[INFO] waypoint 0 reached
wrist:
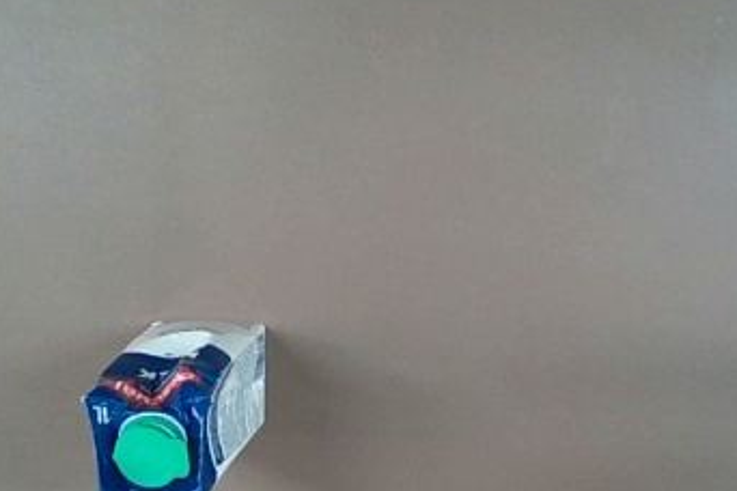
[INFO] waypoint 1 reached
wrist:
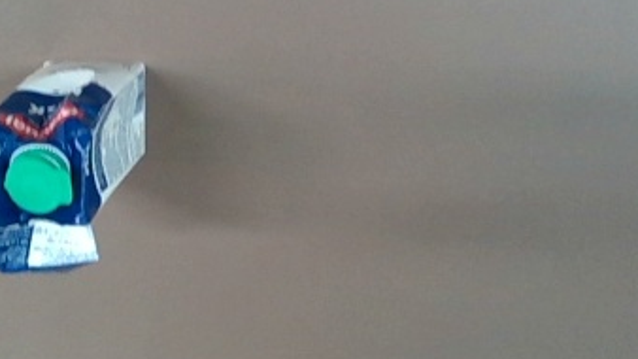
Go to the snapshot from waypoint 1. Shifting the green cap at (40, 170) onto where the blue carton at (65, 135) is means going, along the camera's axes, 0.009m right, 0.018m up and 0.013m forward.
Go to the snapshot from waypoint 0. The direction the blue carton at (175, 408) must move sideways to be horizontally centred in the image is right.
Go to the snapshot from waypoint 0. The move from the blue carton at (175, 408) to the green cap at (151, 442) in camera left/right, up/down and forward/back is 0.007m left, 0.015m down and 0.015m back.
